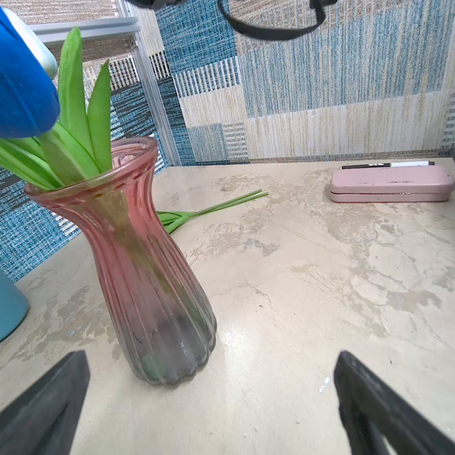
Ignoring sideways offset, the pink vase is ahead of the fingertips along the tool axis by 10.8 cm.
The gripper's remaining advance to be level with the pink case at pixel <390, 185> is 32.3 cm.
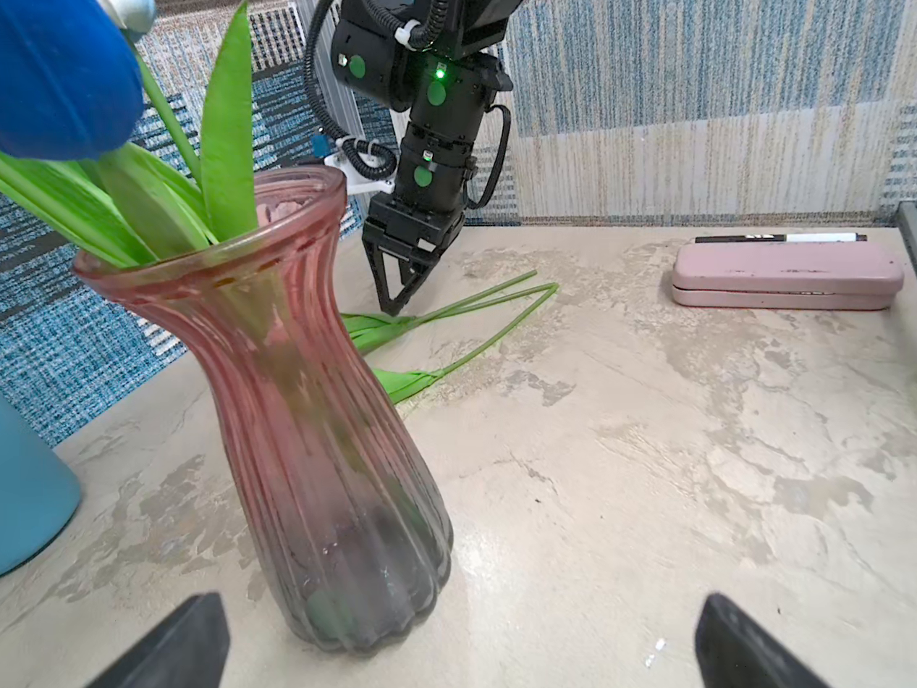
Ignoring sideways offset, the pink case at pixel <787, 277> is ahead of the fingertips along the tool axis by 32.7 cm.
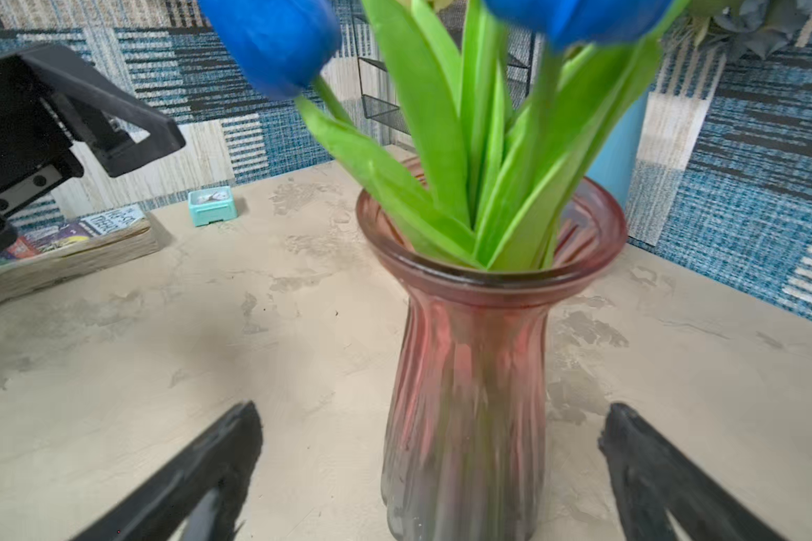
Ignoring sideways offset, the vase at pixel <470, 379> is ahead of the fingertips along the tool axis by 3.8 cm.
